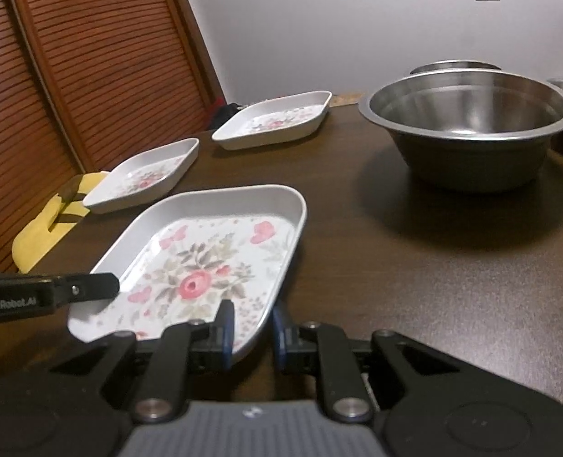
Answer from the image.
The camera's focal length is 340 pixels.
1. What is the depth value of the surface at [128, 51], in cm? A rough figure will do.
Looking through the camera, the surface at [128, 51] is about 97 cm away.
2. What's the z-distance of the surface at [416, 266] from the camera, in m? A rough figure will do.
The distance from the camera to the surface at [416, 266] is 0.18 m.
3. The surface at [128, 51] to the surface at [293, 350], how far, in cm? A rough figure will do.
Straight-line distance, the surface at [128, 51] to the surface at [293, 350]: 122 cm.
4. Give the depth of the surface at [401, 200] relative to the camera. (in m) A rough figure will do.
The surface at [401, 200] has a depth from the camera of 0.23 m.
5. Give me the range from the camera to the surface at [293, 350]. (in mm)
The range from the camera to the surface at [293, 350] is 96 mm.
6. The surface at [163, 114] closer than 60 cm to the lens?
No.
